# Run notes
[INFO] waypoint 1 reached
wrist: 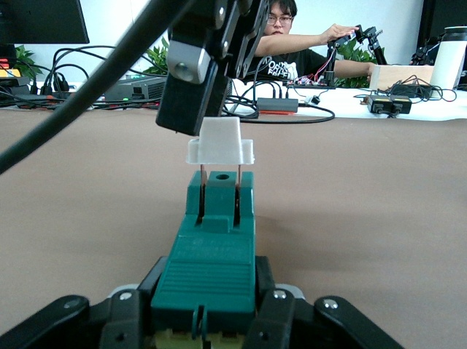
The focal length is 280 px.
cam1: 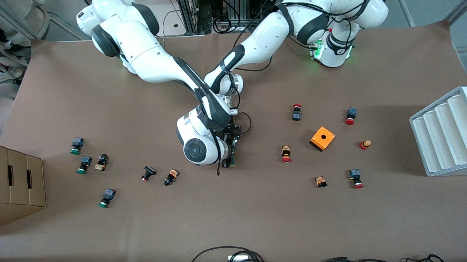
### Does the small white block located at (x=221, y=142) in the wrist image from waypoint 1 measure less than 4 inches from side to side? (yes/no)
yes

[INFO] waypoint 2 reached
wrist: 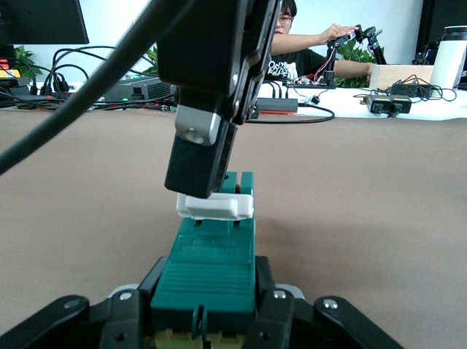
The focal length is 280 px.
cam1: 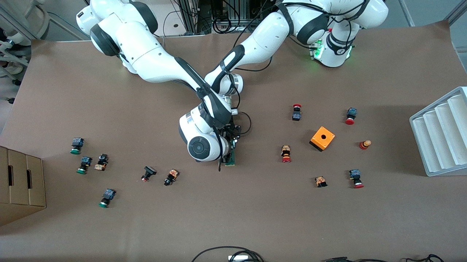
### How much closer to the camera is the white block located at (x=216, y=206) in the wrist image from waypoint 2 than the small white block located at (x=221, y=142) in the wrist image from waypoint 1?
1.1 inches

